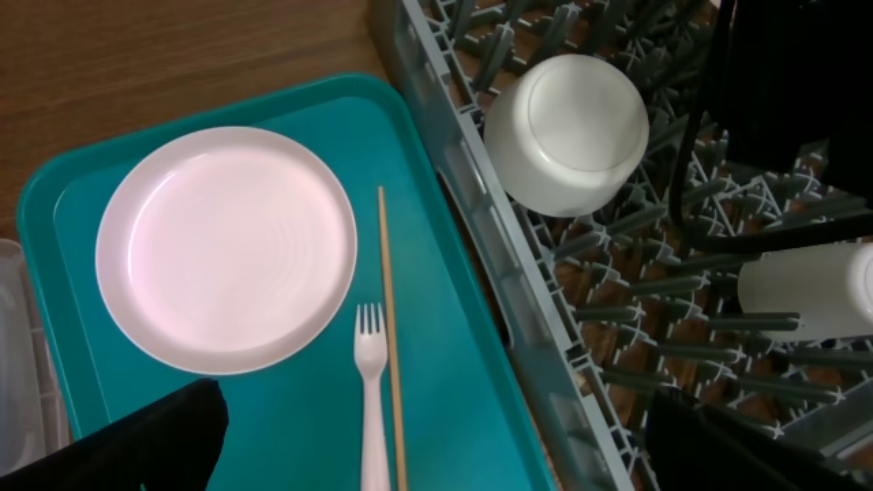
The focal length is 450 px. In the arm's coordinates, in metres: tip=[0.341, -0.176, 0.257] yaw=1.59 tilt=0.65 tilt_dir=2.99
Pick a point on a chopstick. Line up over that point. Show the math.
Chopstick: at (392, 328)
Spot straight below the gripper: (393, 350)
Error right in the picture ≈ -0.001 m
Error up in the picture ≈ 0.017 m
Picture right, in the arm's axes = (cos(yaw), sin(yaw)) = (cos(1.59), sin(1.59)) = (-0.019, 1.000)
Picture up, in the arm's axes = (-sin(yaw), cos(yaw)) = (-1.000, -0.019)
Move = error right × picture right + error up × picture up = -0.001 × (-0.019, 1.000) + 0.017 × (-1.000, -0.019) = (-0.017, -0.001) m
Goal = tip + move = (0.341, -0.176) + (-0.017, -0.001) = (0.324, -0.177) m
Distance to move = √((-0.017)² + (-0.001)²) = 0.017 m
Lined up before moving (within 0.02 m)? 0.017 < 0.02, so yes
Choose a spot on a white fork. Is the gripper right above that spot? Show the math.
White fork: at (371, 396)
Spot straight below the gripper: (393, 350)
Error right in the picture ≈ -0.015 m
Error up in the picture ≈ -0.034 m
Picture right, in the arm's axes = (cos(yaw), sin(yaw)) = (cos(1.59), sin(1.59)) = (-0.019, 1.000)
Picture up, in the arm's axes = (-sin(yaw), cos(yaw)) = (-1.000, -0.019)
Move = error right × picture right + error up × picture up = -0.015 × (-0.019, 1.000) + (-0.034) × (-1.000, -0.019) = (0.034, -0.014) m
Goal = tip + move = (0.341, -0.176) + (0.034, -0.014) = (0.375, -0.190) m
Distance to move = √(0.034² + (-0.014)²) = 0.037 m
Lined up (within 0.02 m)? 0.037 ≥ 0.02, so no
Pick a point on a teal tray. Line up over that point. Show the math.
Teal tray: at (273, 423)
Spot straight below the gripper: (393, 350)
Error right in the picture ≈ -0.086 m
Error up in the picture ≈ -0.054 m
Picture right, in the arm's axes = (cos(yaw), sin(yaw)) = (cos(1.59), sin(1.59)) = (-0.019, 1.000)
Picture up, in the arm's axes = (-sin(yaw), cos(yaw)) = (-1.000, -0.019)
Move = error right × picture right + error up × picture up = -0.086 × (-0.019, 1.000) + (-0.054) × (-1.000, -0.019) = (0.056, -0.085) m
Goal = tip + move = (0.341, -0.176) + (0.056, -0.085) = (0.397, -0.261) m
Distance to move = √(0.056² + (-0.085)²) = 0.102 m
Lined up before moving (within 0.02 m)? 0.102 ≥ 0.02, so no
